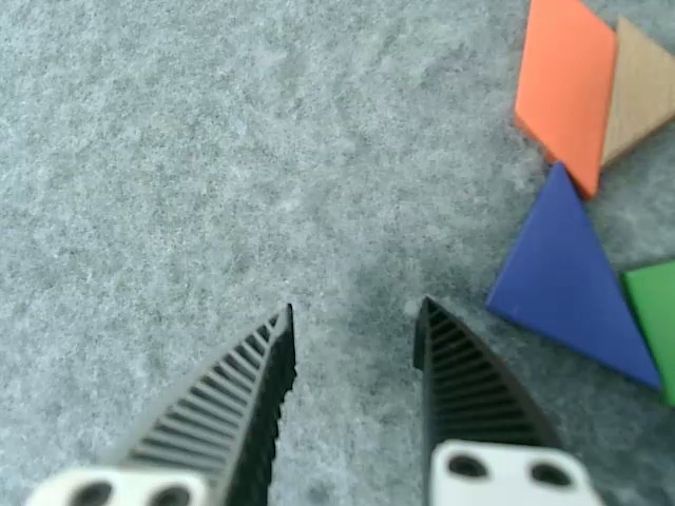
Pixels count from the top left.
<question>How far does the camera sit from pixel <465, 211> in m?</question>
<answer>0.153 meters</answer>
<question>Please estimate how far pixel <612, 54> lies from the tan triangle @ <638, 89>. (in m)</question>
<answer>0.012 meters</answer>
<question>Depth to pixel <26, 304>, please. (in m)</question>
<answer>0.189 meters</answer>
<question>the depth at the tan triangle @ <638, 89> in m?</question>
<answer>0.128 meters</answer>
